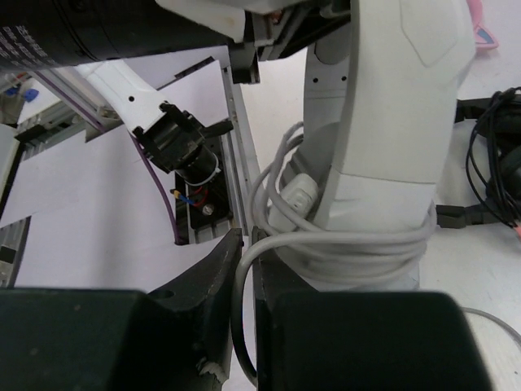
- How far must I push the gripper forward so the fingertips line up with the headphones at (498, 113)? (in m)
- 0.187 m
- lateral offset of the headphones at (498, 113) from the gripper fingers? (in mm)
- 244 mm right
